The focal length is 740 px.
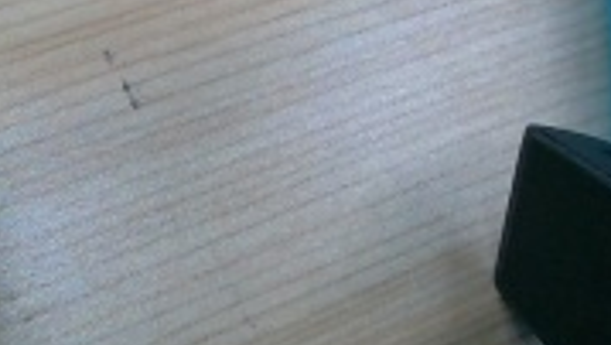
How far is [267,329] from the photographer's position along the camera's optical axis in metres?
0.101

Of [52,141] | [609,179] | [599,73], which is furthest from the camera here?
[599,73]

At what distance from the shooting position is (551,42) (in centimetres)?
13.0

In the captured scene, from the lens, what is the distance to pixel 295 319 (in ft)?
0.335

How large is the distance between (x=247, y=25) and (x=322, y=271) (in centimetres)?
4.2

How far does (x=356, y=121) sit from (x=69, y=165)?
0.144ft

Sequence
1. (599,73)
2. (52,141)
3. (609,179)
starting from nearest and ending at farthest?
(609,179), (52,141), (599,73)

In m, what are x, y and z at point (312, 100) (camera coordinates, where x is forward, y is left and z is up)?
(0.117, -0.001, 0.011)

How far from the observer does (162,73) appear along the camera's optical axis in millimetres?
114

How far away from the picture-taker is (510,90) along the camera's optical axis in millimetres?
124

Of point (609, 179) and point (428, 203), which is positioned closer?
point (609, 179)

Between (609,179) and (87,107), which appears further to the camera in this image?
(87,107)

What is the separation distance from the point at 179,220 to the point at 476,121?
0.159ft

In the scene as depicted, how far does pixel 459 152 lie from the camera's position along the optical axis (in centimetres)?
11.8

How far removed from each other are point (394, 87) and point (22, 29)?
0.197ft

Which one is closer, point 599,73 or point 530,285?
point 530,285

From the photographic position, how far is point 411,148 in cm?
11.7

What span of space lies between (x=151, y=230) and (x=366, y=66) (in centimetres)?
4.4

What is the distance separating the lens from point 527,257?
94 mm

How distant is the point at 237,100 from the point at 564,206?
4.9cm

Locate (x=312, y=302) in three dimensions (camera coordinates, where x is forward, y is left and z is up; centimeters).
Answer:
(10.4, 0.0, -1.8)

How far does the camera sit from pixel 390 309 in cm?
10.5

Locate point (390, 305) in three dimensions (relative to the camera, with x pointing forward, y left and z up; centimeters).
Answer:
(10.6, -1.1, -1.8)
